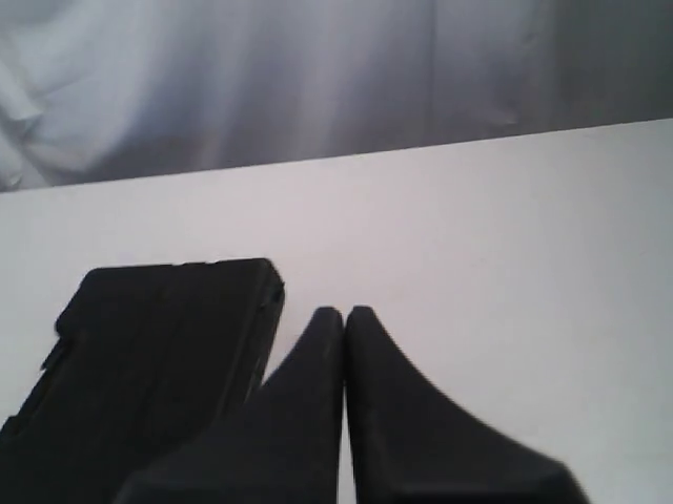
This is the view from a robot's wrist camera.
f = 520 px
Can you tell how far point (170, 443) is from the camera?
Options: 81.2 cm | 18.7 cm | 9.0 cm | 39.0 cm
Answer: 39.0 cm
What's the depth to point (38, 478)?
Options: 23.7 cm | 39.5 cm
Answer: 39.5 cm
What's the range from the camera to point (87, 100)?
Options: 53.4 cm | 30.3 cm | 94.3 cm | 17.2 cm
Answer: 94.3 cm
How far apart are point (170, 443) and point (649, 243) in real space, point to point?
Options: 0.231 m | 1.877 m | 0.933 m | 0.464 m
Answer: 0.464 m
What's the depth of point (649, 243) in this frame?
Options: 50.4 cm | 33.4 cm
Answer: 50.4 cm
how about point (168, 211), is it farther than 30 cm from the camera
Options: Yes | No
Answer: Yes
